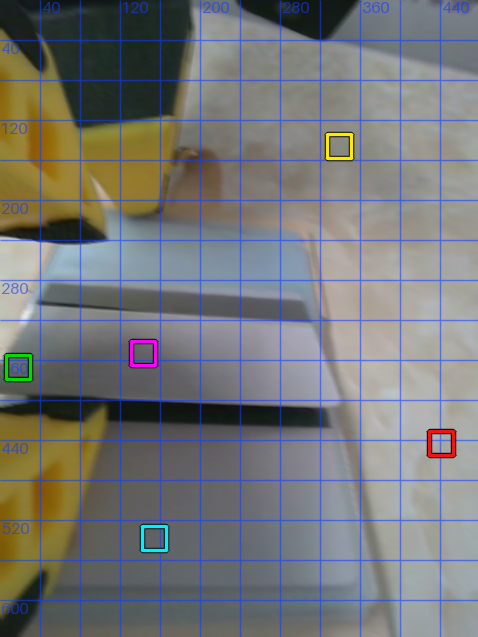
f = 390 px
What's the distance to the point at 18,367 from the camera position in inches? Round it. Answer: 4 inches.
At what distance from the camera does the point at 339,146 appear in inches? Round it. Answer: 10 inches.
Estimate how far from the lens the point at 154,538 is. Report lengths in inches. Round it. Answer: 3 inches.
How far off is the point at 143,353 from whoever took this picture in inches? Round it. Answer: 4 inches.
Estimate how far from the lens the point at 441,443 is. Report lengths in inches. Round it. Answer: 5 inches.
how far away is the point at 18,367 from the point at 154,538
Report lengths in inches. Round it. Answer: 2 inches.
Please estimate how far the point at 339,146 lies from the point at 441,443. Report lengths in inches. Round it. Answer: 8 inches.
